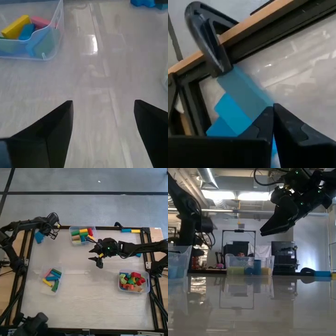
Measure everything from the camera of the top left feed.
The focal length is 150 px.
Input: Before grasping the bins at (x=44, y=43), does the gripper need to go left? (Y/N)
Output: Y
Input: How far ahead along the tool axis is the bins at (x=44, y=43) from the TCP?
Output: That'd be 0.202 m.
